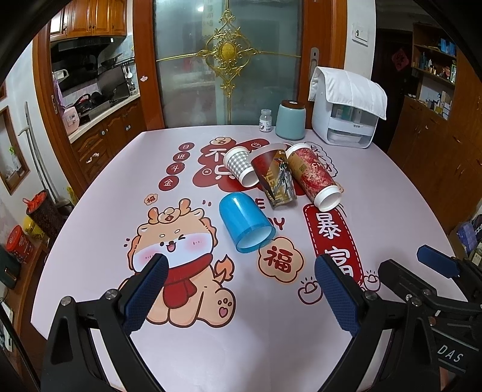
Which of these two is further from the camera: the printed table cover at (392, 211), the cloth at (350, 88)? cloth
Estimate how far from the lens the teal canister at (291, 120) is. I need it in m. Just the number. 0.59
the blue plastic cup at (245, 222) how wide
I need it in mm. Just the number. 68
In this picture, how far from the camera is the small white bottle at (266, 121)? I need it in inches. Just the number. 26
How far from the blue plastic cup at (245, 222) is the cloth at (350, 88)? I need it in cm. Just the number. 59
